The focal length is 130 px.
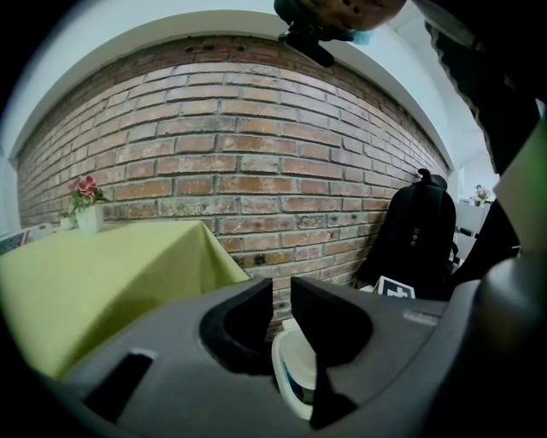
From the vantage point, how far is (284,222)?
15.84 inches

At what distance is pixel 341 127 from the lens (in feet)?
1.304

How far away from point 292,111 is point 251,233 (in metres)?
0.409

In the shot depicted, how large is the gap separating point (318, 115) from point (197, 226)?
0.518 metres

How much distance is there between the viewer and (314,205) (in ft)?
1.375

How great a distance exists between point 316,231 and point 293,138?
31.9 cm

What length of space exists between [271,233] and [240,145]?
276mm

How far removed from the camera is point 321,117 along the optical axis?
1.217 ft

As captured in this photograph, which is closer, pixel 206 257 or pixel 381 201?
pixel 206 257

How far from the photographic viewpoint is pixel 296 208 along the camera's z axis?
0.403 metres

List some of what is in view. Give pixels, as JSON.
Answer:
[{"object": "bin", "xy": [294, 376]}]

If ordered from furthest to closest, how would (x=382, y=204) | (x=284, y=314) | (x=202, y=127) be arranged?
1. (x=382, y=204)
2. (x=284, y=314)
3. (x=202, y=127)

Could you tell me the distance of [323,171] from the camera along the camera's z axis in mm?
408

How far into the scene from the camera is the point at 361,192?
472 millimetres

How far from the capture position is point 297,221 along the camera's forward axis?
41.5cm

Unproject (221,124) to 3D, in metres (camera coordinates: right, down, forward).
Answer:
(-0.153, -0.262, 0.300)

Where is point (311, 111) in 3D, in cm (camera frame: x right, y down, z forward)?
(12.0, -36.1, 35.8)

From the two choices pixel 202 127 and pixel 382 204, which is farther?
pixel 382 204
